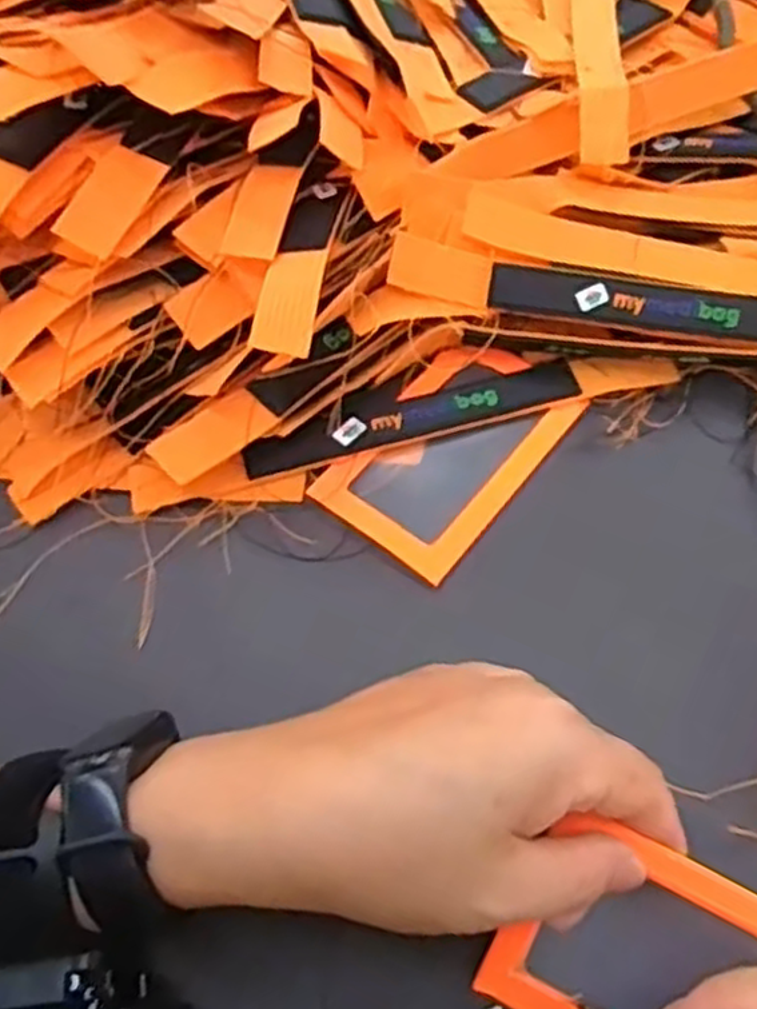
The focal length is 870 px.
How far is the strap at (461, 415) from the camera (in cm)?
35.3
